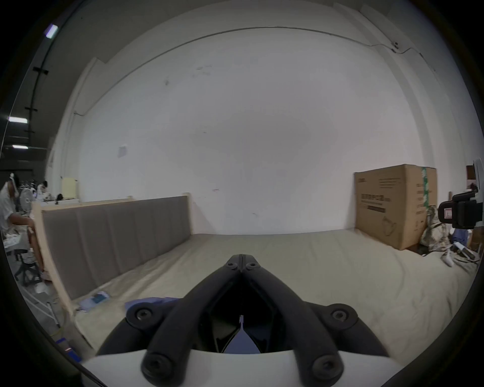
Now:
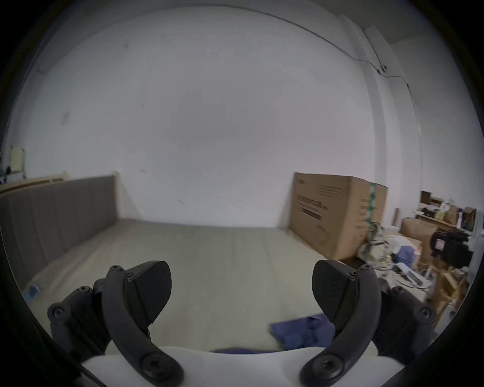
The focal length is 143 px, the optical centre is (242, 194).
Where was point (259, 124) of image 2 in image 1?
[313, 132]
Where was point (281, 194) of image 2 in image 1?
[345, 196]
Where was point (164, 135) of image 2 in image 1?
[230, 155]
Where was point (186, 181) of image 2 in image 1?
[257, 194]
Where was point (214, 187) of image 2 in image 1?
[284, 197]
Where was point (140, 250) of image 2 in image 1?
[224, 258]
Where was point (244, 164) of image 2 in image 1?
[308, 172]
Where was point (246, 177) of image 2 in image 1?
[312, 184]
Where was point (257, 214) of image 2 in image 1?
[326, 217]
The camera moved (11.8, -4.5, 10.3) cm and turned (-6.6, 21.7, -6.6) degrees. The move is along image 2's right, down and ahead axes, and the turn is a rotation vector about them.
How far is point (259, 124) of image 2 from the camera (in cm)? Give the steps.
In image 1: (313, 132)
Lens distortion: too large to triangulate
Estimated depth ≈ 107.2 cm
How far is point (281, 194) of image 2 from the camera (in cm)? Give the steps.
In image 1: (345, 196)
Lens distortion: too large to triangulate
Estimated depth ≈ 120.8 cm
